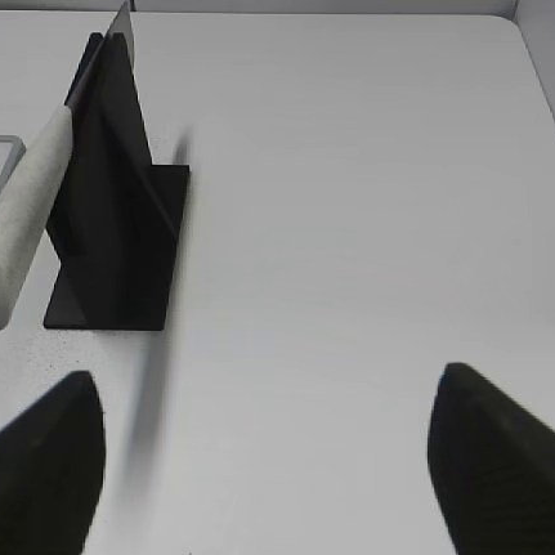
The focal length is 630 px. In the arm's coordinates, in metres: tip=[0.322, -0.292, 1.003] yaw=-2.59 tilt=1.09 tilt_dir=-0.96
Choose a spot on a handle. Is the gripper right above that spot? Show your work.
Handle: at (4, 251)
Spot straight below the gripper: below the picture
Gap right in the picture: about -0.113 m
Gap up in the picture: about 0.118 m
Picture right, in the arm's axes = (cos(yaw), sin(yaw)) = (cos(-2.59), sin(-2.59)) = (-0.852, -0.524)
Picture up, in the arm's axes = (-sin(yaw), cos(yaw)) = (0.524, -0.852)
Move = gap right * picture right + gap up * picture up = -0.113 * (-0.852, -0.524) + 0.118 * (0.524, -0.852) = (0.158, -0.041) m
Target = tip + move = (0.322, -0.292) + (0.158, -0.041) = (0.480, -0.333) m
Distance to move = sqrt(0.158^2 + (-0.041)^2) = 0.163 m
Lined up (within 0.02 m)? 0.163 >= 0.02, so no
